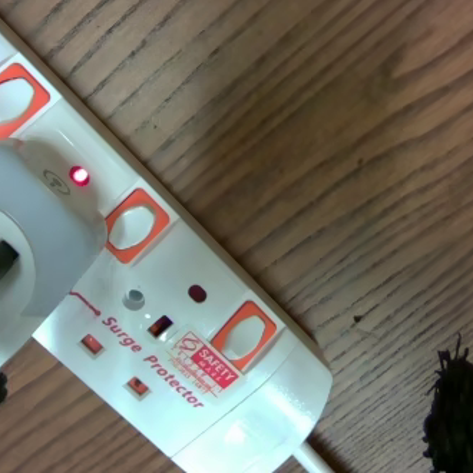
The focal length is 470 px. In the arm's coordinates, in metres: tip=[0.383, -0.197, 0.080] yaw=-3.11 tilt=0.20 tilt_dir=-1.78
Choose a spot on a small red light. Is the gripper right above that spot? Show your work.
Small red light: at (79, 177)
Going straight down, the gripper lands at: (207, 271)
Offset right in the image ≈ -0.041 m
Offset up in the image ≈ 0.033 m
Image right, in the arm's axes = (cos(yaw), sin(yaw)) = (cos(-3.11), sin(-3.11)) = (-1.000, -0.032)
Image up, in the arm's axes = (-sin(yaw), cos(yaw)) = (0.032, -1.000)
Move = offset right × image right + offset up × image up = -0.041 × (-1.000, -0.032) + 0.033 × (0.032, -1.000) = (0.042, -0.032) m
Target = tip + move = (0.383, -0.197) + (0.042, -0.032) = (0.425, -0.229) m
Distance to move = √(0.042² + (-0.032)²) = 0.053 m
Lined up (within 0.02 m)? 0.053 ≥ 0.02, so no
